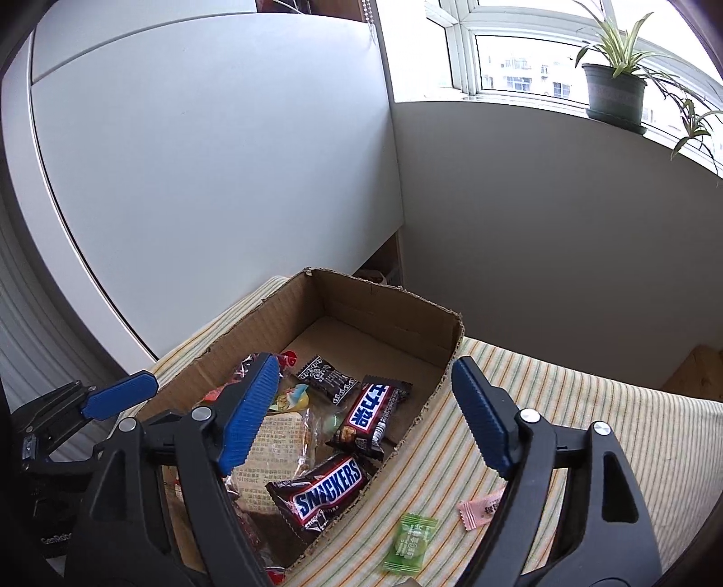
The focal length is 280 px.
(1) For this image, determine the depth of the point at (353,483). (in cm)
Solution: 13.4 cm
(2) How far away does the point at (554,274) sit from the point where this was shot? (in cm)
Solution: 52.5 cm
(3) What's the z-distance of the point at (515,372) from the camera? (in cm)
Solution: 20.4 cm
(4) Which one is farther, camera-wise: the point at (443,332) or the point at (368,231)?
Solution: The point at (368,231)
(5) Depth estimate for the point at (248,401), please. (in cm)
Solution: 8.1 cm
(6) Find the distance between the point at (219,178) and the camera. (in cm)
Solution: 28.4 cm
(7) Estimate the distance that separates the point at (353,483) and the point at (368,231). (in cm)
Solution: 50.2 cm
